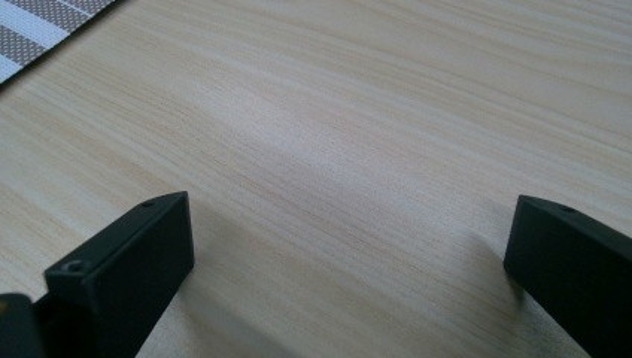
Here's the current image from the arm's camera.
Can you estimate how far point [188, 106] is from point [286, 278]? Answer in mm. No need to be exact. Answer: approximately 74 mm
the camera and point [282, 173] less than 200 mm apart? Answer: yes
From this vantage point, how far off is point [286, 278]? Answer in mm. No need to be exact. Answer: approximately 94 mm
At what distance from the camera does point [412, 246] appear? Answer in mm. No need to be exact. Answer: approximately 98 mm
Say whether point [301, 240] is located less than 120 mm from the camera that shot this. Answer: yes
Need depth of point [550, 279] from the camera. Answer in mm. No need to be exact. Answer: approximately 69 mm
